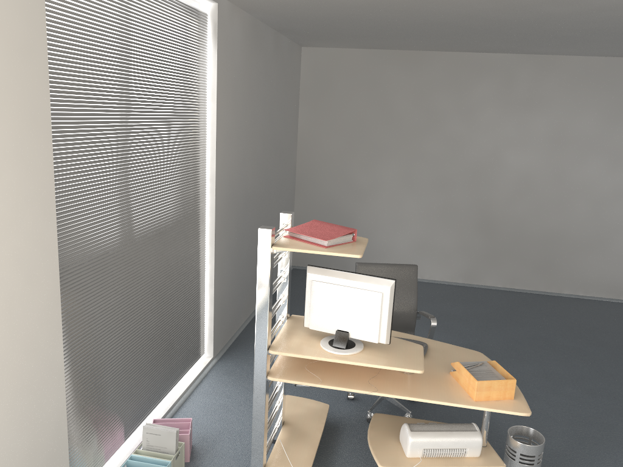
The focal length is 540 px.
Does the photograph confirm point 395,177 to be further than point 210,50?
Yes

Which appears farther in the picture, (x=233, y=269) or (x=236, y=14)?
(x=233, y=269)

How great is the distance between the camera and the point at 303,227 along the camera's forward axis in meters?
3.07

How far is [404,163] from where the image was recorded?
708 cm

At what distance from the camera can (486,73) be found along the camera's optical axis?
667cm

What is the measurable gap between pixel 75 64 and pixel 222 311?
2735 mm

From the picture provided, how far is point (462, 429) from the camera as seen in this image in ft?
10.2

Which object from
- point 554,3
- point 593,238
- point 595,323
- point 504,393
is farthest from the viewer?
point 593,238

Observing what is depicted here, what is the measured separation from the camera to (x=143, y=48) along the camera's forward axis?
3.17m

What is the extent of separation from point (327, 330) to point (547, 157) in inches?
193

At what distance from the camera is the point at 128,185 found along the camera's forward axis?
3141 millimetres

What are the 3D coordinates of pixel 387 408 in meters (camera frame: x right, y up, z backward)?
(0.58, -1.33, -4.11)

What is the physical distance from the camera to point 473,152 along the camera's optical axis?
6.89 metres

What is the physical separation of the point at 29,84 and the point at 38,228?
59 cm

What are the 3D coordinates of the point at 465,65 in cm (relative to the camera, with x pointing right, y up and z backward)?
(191, 209, -670)

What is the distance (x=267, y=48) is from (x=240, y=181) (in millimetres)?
1495

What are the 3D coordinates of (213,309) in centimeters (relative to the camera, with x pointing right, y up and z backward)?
(-83, -64, -459)

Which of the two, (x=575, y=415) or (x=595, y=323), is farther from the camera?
(x=595, y=323)

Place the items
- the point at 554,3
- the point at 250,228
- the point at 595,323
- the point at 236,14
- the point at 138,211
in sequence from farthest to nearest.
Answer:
the point at 595,323, the point at 250,228, the point at 236,14, the point at 554,3, the point at 138,211

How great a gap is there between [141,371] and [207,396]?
77cm

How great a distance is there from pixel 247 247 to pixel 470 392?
9.90ft

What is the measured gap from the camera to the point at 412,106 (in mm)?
6915

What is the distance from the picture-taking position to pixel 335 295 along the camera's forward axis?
3.01 metres
